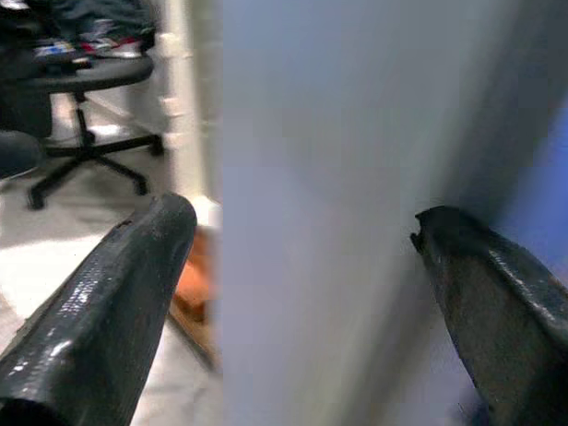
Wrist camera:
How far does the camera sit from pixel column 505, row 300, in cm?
6.6
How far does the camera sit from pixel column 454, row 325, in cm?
8.6
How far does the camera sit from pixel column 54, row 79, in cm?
92.1
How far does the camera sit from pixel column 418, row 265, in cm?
10.3
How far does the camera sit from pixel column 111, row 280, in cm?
6.2
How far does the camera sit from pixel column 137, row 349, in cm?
7.0
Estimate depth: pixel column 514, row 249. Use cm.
7.1
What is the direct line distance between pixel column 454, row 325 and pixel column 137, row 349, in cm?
6.8
